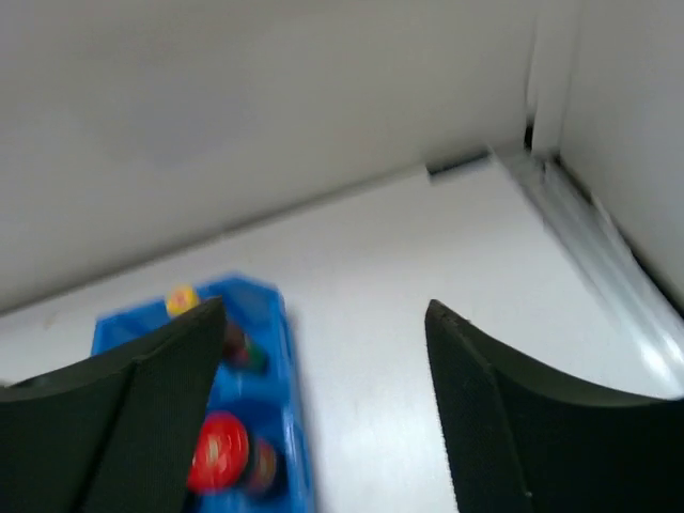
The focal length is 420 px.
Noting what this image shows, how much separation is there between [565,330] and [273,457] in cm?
36.3

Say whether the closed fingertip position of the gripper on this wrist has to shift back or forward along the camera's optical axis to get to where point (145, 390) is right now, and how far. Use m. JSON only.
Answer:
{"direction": "back", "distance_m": 0.059}

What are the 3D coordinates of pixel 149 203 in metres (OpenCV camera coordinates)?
(-0.322, -0.099, 0.693)

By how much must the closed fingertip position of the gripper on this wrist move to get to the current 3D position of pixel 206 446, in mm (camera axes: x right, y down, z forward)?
(-115, 147, 221)

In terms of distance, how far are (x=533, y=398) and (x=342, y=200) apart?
650 mm

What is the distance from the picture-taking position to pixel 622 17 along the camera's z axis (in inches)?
19.19

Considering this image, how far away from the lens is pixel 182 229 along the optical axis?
753mm

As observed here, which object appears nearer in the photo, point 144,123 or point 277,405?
point 277,405

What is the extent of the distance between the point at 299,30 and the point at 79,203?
439 millimetres

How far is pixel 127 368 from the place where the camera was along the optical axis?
86mm

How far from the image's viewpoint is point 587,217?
22.81 inches

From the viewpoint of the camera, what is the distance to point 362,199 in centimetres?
69.4

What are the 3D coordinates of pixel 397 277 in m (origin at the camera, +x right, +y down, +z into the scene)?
(0.077, 0.020, 0.593)

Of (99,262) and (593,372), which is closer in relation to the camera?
(593,372)

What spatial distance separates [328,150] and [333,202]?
8.6 cm

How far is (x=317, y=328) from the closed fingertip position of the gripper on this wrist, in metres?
0.437

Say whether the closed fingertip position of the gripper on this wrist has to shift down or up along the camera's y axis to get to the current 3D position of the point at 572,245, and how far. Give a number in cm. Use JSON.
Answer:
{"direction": "up", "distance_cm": 4.0}

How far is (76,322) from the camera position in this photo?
70.5 cm

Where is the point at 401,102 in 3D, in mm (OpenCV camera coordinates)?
(91, -249, 645)

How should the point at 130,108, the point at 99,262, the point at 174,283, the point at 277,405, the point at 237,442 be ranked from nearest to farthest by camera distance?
1. the point at 237,442
2. the point at 277,405
3. the point at 130,108
4. the point at 174,283
5. the point at 99,262

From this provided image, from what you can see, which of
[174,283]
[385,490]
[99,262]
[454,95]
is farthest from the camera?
[99,262]

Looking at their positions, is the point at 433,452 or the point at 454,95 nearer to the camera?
the point at 433,452

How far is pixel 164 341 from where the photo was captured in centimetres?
10.3

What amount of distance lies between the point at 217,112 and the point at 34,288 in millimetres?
521

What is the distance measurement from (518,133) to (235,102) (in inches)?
18.68

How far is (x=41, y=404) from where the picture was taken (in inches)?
2.36

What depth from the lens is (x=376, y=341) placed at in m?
0.547
